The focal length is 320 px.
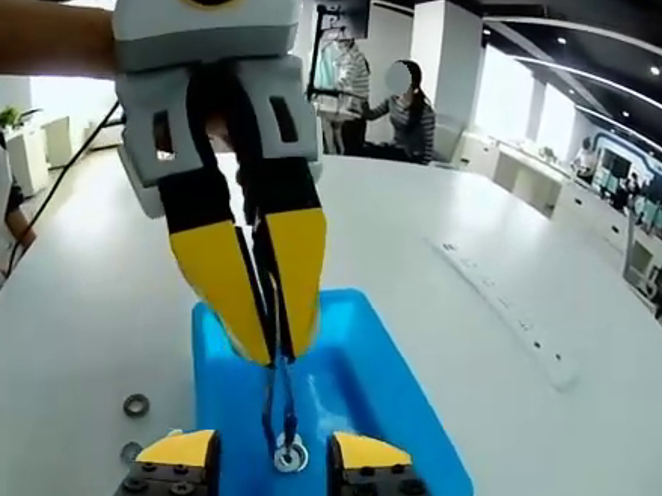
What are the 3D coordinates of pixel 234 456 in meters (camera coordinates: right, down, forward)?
(-0.053, 0.121, 0.151)

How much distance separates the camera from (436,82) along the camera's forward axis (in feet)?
12.041

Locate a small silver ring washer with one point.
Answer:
(290,454)

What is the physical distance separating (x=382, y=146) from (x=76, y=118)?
3793mm

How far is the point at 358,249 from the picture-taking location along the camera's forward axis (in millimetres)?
401

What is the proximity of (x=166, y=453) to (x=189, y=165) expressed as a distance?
9.5cm

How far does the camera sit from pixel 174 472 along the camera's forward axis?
0.211ft

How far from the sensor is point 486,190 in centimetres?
85.6

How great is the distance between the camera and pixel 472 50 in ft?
11.724

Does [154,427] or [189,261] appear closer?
[189,261]

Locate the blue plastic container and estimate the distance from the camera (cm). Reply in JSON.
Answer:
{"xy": [388, 406], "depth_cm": 18.2}

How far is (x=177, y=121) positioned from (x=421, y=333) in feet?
0.856

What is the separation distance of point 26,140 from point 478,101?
561.1 cm

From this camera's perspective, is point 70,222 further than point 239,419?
Yes

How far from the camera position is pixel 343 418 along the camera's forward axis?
0.626 feet

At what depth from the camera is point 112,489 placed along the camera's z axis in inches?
4.30

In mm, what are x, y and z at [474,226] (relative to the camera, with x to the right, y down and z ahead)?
(270, -46, 558)

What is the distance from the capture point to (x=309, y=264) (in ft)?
0.333

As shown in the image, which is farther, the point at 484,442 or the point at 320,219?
the point at 484,442
